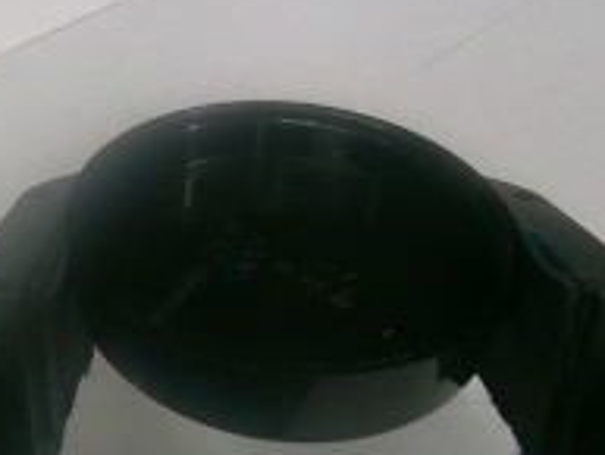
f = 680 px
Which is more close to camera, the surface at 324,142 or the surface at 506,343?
the surface at 506,343
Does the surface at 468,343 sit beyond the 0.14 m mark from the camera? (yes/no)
no
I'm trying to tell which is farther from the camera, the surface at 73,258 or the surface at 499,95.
the surface at 499,95
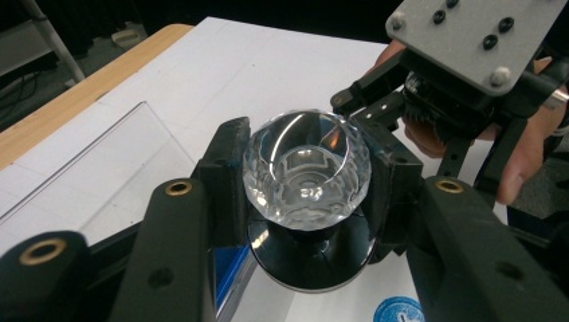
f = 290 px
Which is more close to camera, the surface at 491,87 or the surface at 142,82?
the surface at 491,87
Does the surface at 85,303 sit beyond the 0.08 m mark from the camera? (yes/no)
no
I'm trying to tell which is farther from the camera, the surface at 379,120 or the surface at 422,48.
the surface at 379,120
